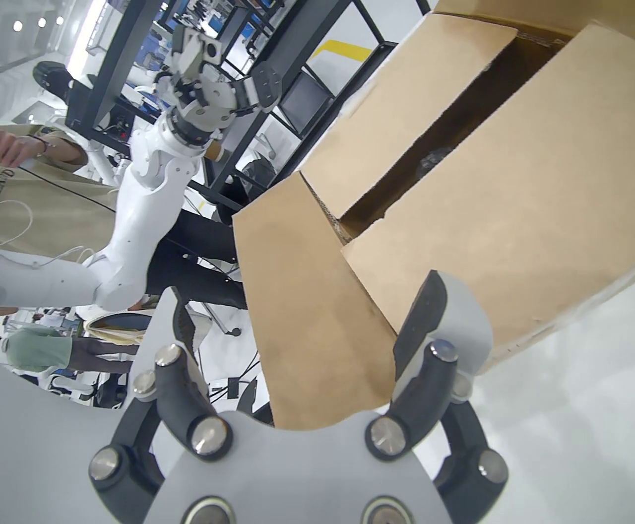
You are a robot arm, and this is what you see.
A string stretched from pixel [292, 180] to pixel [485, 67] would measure 234 millimetres.
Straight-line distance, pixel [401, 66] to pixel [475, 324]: 297 millimetres.
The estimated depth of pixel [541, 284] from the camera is 128 millimetres.
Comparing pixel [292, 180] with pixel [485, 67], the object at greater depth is pixel [292, 180].
